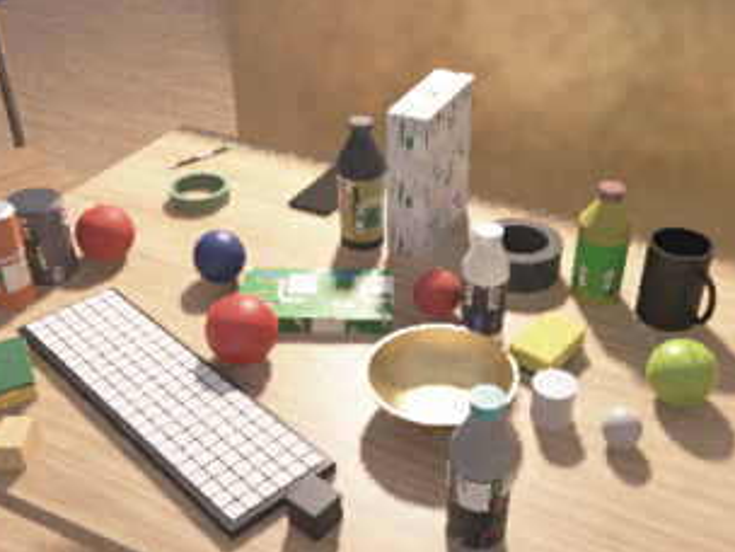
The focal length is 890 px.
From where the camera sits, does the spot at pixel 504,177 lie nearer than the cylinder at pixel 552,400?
Nope.
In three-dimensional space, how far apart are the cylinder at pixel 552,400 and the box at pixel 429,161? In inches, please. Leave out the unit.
14.9
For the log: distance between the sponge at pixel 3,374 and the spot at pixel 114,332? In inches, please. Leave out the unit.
5.2
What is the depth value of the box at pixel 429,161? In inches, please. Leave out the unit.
45.4
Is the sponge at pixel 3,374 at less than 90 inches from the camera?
Yep.
